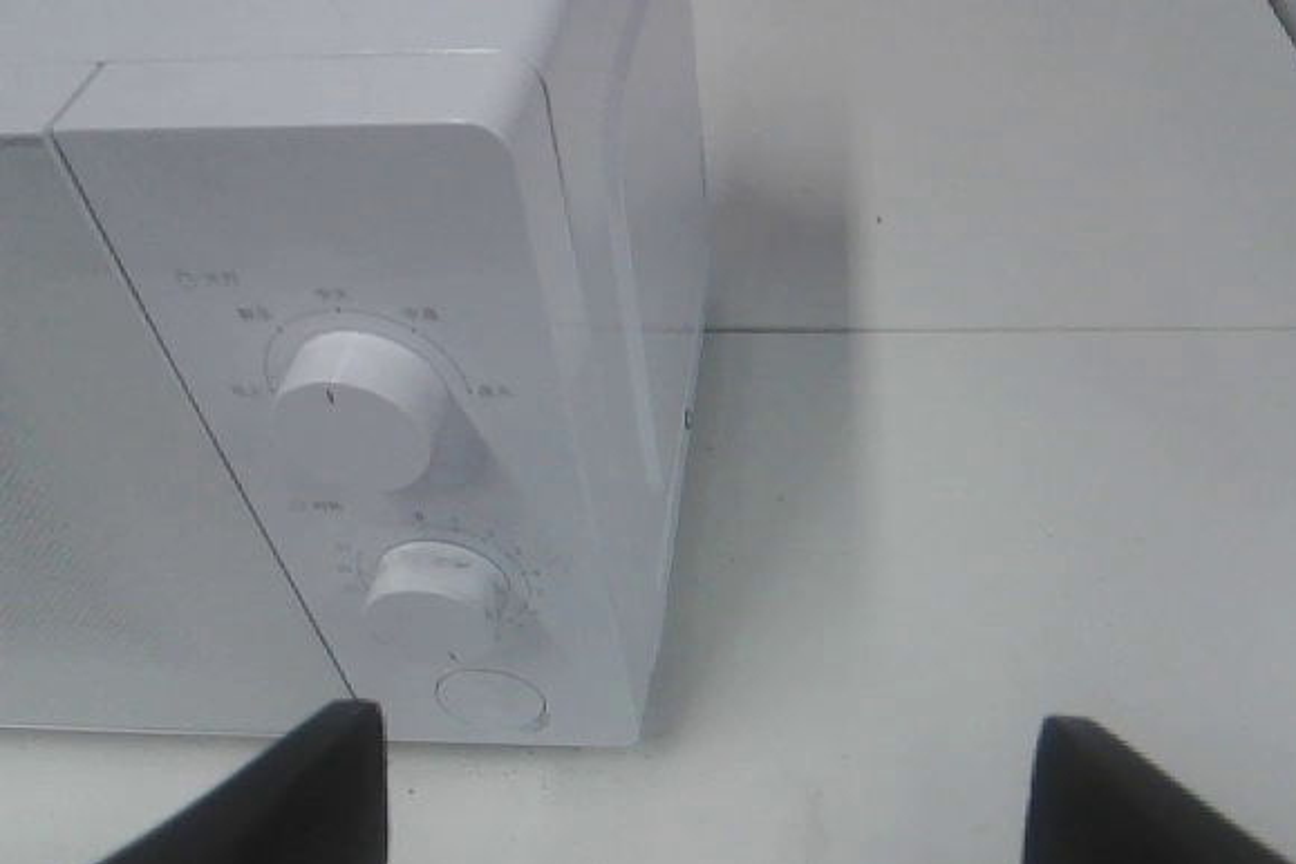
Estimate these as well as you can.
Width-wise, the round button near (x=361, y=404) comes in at 3.4cm.
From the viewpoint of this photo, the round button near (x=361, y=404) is 24.6cm away.
